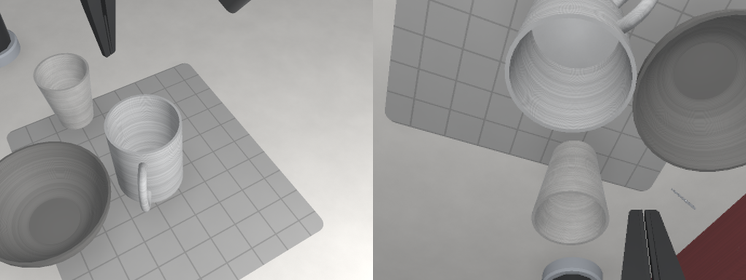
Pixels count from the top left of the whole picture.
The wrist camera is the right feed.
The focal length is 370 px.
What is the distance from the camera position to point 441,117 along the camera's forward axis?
0.41 meters

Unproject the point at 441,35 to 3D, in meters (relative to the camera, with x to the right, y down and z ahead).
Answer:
(-0.109, -0.100, 0.358)

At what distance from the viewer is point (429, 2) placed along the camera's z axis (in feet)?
1.12

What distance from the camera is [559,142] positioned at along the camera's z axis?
0.42 m

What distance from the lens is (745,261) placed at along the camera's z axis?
674mm

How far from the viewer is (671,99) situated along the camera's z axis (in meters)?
0.37

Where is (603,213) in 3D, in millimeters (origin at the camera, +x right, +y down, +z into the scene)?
(45, 73, 372)

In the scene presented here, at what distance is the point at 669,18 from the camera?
1.075ft

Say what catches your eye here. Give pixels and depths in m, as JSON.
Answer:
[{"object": "mug", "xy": [576, 53], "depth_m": 0.352}, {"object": "cup", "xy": [571, 209], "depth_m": 0.408}, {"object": "bowl", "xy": [723, 90], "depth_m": 0.362}]

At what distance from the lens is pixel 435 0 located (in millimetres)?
339

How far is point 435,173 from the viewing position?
0.46 meters
